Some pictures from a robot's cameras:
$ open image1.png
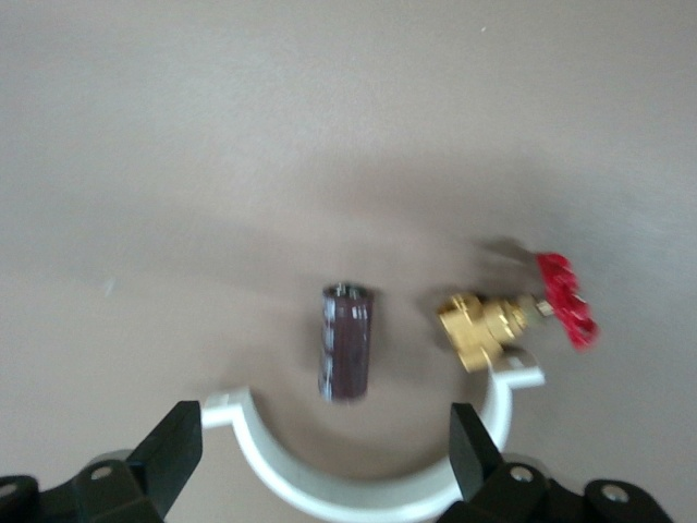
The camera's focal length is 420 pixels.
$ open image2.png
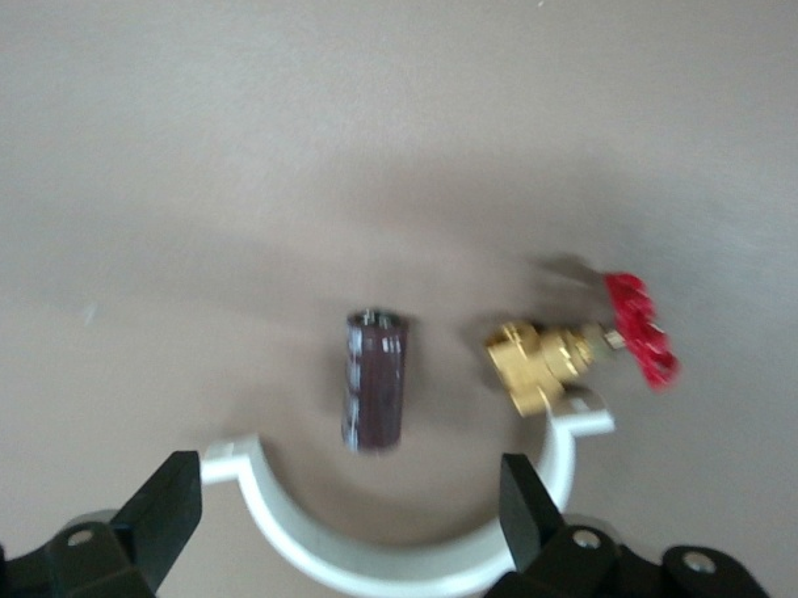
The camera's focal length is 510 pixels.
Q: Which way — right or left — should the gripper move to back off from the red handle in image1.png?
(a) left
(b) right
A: (a) left
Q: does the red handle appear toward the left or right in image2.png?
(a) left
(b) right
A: (b) right
